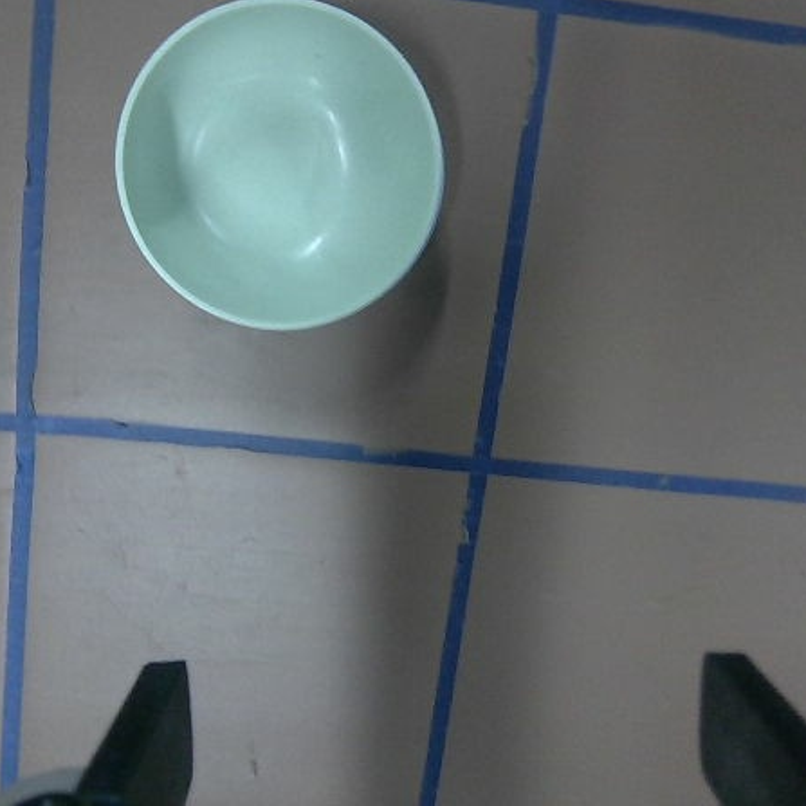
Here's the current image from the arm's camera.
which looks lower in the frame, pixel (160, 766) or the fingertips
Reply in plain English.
In the frame, pixel (160, 766) appears lower than the fingertips.
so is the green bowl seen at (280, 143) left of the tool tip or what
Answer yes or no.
Yes
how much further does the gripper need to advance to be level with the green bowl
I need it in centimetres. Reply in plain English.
For the fingertips to be even with the green bowl, the arm must advance 26.4 cm.
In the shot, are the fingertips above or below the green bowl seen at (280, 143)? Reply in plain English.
The fingertips appear below the green bowl seen at (280, 143) in the shot.
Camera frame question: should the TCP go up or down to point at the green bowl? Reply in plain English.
To aim directly at the green bowl, the end effector must shift, in its own camera frame, up.
